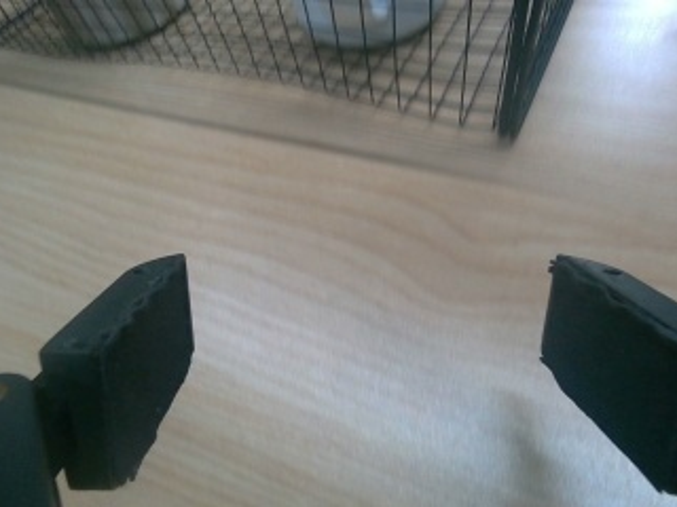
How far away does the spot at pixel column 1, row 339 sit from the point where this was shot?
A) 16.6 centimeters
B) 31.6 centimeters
A) 16.6 centimeters
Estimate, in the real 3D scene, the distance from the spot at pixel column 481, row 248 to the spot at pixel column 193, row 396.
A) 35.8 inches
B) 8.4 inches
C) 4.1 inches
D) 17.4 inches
C) 4.1 inches
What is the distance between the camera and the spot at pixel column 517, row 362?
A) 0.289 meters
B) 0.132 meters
B) 0.132 meters
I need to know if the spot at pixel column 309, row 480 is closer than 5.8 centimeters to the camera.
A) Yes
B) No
B) No
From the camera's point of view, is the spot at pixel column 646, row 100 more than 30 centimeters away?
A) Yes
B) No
B) No
